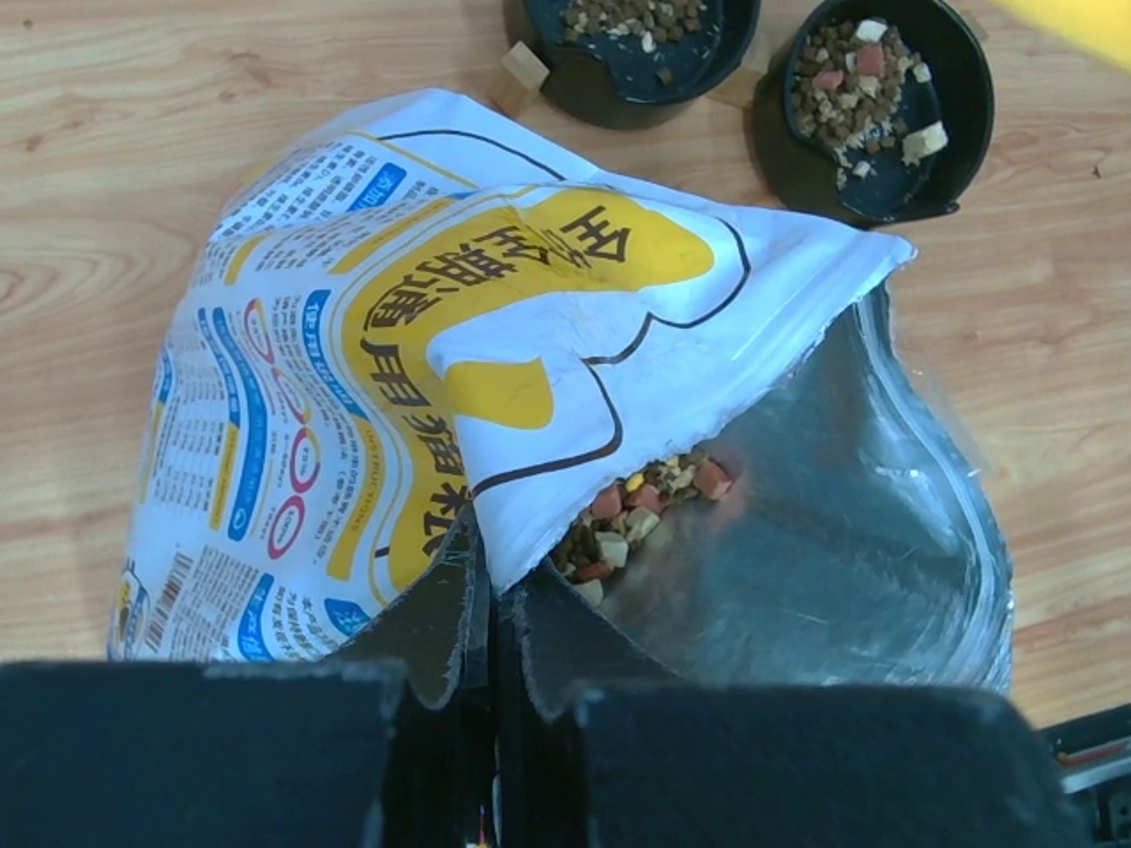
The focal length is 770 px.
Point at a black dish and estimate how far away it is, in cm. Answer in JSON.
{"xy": [902, 193], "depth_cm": 43.3}
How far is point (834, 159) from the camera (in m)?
0.384
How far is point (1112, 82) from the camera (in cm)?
49.0
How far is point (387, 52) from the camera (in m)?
0.405
